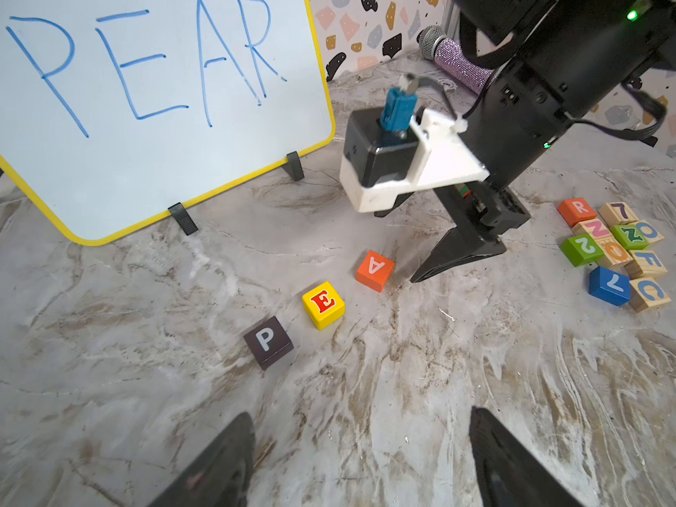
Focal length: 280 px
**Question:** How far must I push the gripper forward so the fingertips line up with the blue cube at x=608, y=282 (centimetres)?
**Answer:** 19.2 centimetres

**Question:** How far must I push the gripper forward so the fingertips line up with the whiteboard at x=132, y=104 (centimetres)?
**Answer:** 21.9 centimetres

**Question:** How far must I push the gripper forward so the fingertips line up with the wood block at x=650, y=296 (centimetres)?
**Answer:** 18.2 centimetres

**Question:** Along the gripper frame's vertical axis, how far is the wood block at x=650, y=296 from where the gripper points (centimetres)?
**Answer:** down by 7.1 centimetres

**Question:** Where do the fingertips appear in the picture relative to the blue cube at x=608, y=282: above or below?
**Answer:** below

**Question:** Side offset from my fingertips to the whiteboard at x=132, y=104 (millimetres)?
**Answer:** left by 204 millimetres

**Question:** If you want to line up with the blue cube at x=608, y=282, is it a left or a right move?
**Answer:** right

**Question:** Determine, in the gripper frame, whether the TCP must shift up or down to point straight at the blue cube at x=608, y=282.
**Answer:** down

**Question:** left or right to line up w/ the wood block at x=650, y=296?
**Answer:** right

